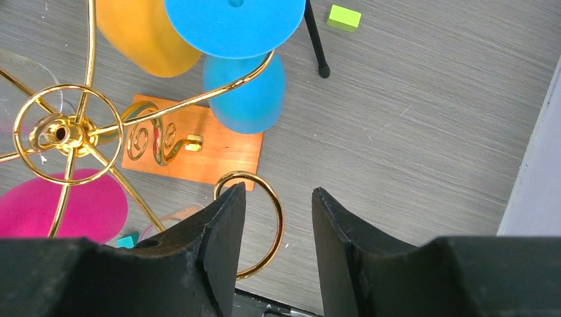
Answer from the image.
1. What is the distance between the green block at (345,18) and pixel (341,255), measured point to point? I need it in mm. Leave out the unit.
477
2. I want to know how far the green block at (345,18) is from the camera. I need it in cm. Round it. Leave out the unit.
47
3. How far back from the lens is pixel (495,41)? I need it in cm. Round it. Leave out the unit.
51
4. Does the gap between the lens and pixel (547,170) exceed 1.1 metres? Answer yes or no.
No.
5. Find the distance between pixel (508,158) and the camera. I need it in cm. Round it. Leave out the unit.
51
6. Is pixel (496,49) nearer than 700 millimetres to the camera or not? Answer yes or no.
Yes.
